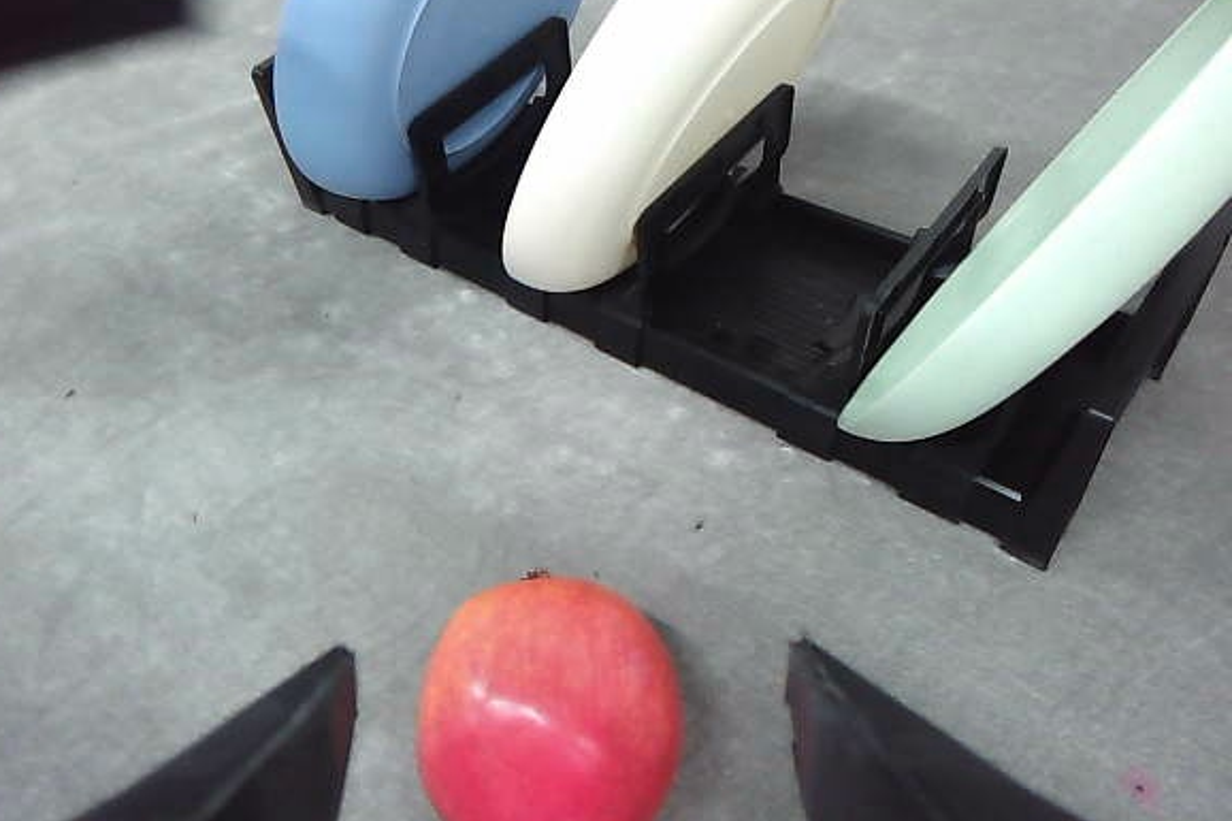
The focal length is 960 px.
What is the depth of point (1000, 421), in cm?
31.0
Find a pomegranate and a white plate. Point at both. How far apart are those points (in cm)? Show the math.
Pomegranate: pixel (550, 723), depth ≈ 24.6 cm
White plate: pixel (678, 97), depth ≈ 30.5 cm
Offset in the image plane ≈ 18.5 cm
Depth offset = 30.5 - 24.6 = 5.9 cm
Distance = √(offset in the image plane² + depth offset²) = √(18.5² + 5.9²) = 19.4 cm
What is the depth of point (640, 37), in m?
0.286
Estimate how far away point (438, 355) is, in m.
0.433
